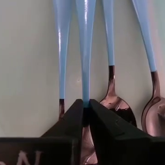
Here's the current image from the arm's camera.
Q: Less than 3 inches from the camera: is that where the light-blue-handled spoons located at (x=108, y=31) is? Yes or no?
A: no
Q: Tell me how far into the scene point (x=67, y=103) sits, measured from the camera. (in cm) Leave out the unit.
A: 15.0
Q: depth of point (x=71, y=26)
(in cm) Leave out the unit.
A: 13.1
